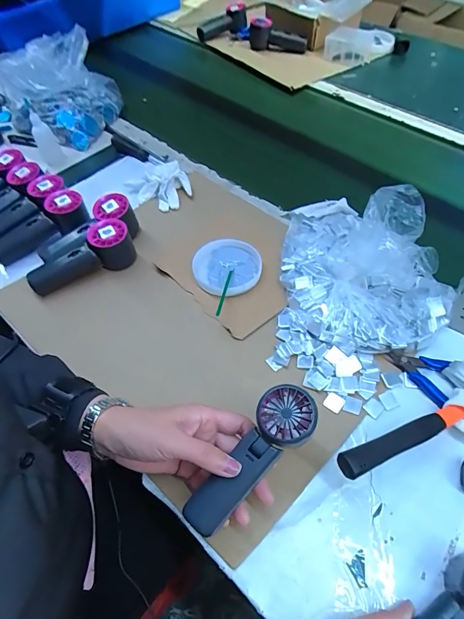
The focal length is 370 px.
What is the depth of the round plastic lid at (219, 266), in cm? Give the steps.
Endpoints: (191, 267), (262, 267)
Actual size ≈ 10.6 cm
Size in the image = 262 - 191 = 71 px
Depth = focal length · actual size / size in the image = 370 · 10.6 / 71 = 55.2 cm
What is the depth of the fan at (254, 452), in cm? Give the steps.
Endpoints: (308, 391), (184, 518)
Actual size ≈ 16.1 cm
Size in the image = √((308 - 184)² + (518 - 391)²) = 177 px
Depth = focal length · actual size / size in the image = 370 · 16.1 / 177 = 33.7 cm
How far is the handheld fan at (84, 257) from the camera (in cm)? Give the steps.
Endpoints: (26, 277), (132, 240)
Actual size ≈ 16.6 cm
Size in the image = √((132 - 26)² + (277 - 240)²) = 112 px
Depth = focal length · actual size / size in the image = 370 · 16.6 / 112 = 54.8 cm
